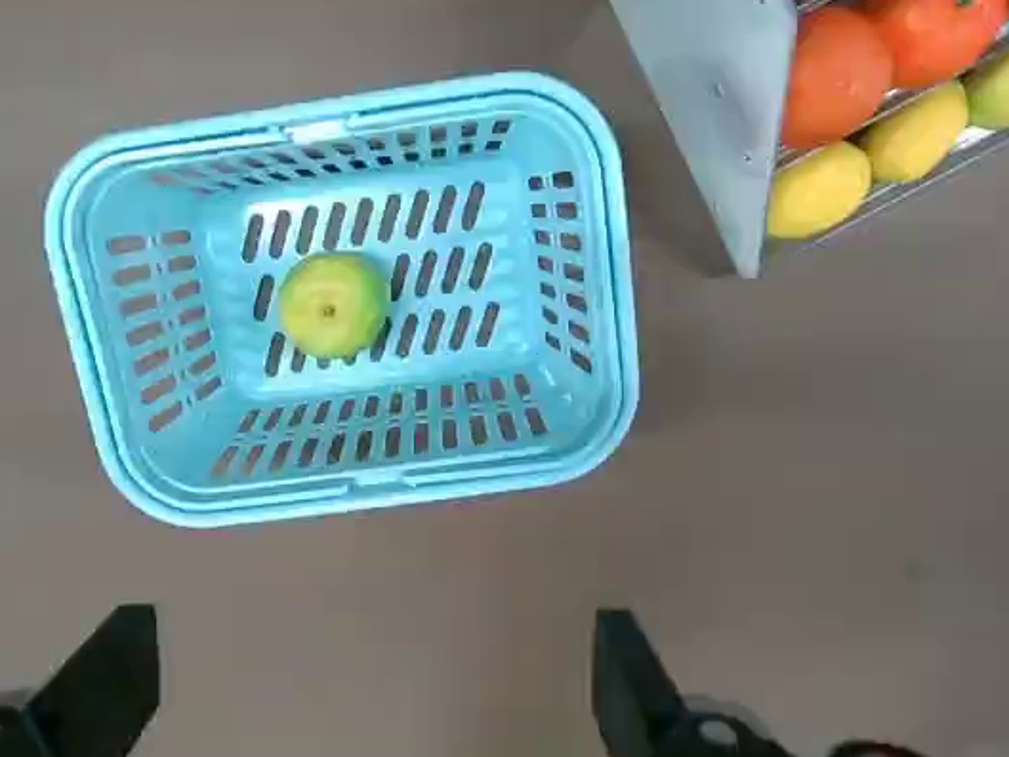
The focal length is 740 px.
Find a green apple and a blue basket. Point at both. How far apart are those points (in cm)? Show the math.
Green apple: at (332, 298), depth ≈ 52.8 cm
Blue basket: at (477, 187), depth ≈ 57.3 cm
Gap in the image plane ≈ 14.0 cm
Depth gap = 57.3 - 52.8 = 4.5 cm
Total distance = √(gap in the image plane² + depth gap²) = √(14.0² + 4.5²) = 14.7 cm
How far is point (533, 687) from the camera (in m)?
0.677
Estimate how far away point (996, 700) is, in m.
0.674
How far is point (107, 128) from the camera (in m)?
0.566
